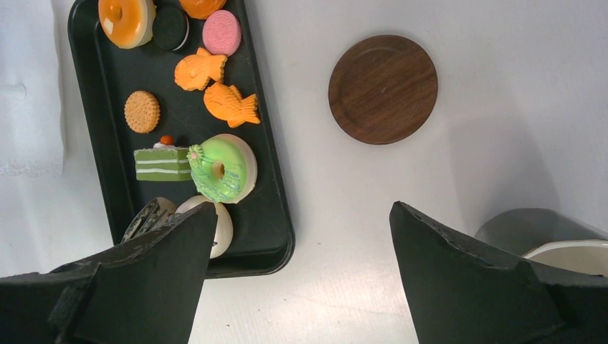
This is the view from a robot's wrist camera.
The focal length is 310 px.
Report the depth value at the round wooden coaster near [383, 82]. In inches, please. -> ~9.9 inches
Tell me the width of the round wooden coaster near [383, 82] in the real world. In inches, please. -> ~3.5 inches
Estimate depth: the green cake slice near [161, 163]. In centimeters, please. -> ~31.8 centimeters
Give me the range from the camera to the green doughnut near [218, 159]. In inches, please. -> ~11.4 inches
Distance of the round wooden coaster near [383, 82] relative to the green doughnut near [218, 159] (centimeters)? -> ~16.3 centimeters
